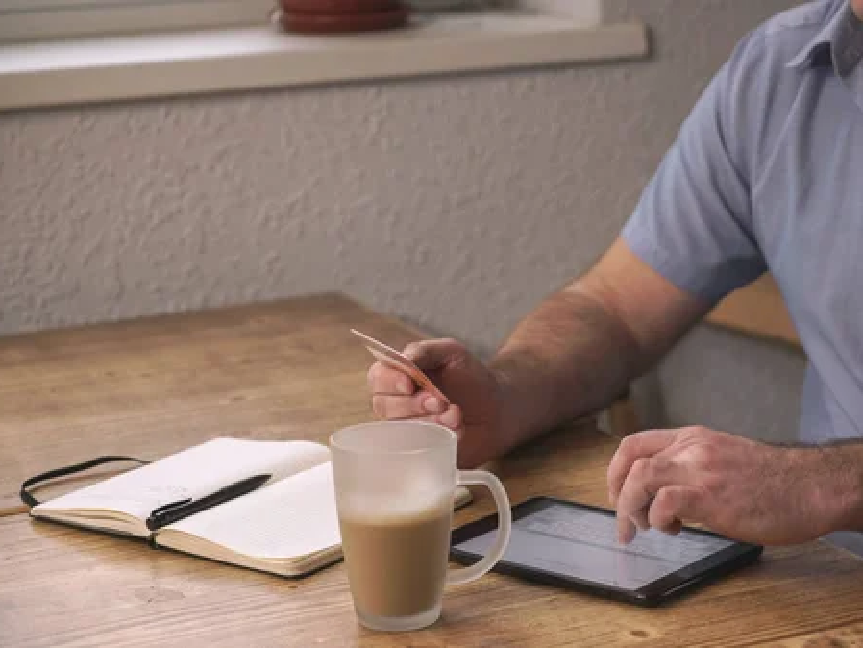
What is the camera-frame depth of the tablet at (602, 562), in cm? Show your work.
Opposite edges: (452, 537), (761, 553)
True size across the line of sight ≈ 21.9 cm
Apparent size = √((761 − 452)² + (553 − 537)²) = 309 px
Focal length ≈ 2730 px
Distance from the camera = focal length × true size ÷ apparent size = 2730 × 21.9 ÷ 309 = 193.5 cm
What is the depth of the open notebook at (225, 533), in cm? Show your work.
Opposite edges: (28, 511), (337, 522)
True size across the line of sight ≈ 23.2 cm
Apparent size = √((337 − 28)² + (522 − 511)²) = 309 px
Distance from the camera = focal length × true size ÷ apparent size = 2730 × 23.2 ÷ 309 = 205.0 cm
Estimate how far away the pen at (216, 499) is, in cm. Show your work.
Opposite edges: (145, 523), (270, 474)
True size across the line of sight ≈ 10.0 cm
Apparent size = √((270 − 145)² + (523 − 474)²) = 134 px
Distance from the camera = focal length × true size ÷ apparent size = 2730 × 10.0 ÷ 134 = 203.7 cm
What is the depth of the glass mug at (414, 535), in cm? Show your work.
Opposite edges: (419, 420), (419, 629)
True size across the line of sight ≈ 13.7 cm
Apparent size = 629 − 420 = 209 px
Distance from the camera = focal length × true size ÷ apparent size = 2730 × 13.7 ÷ 209 = 179.0 cm
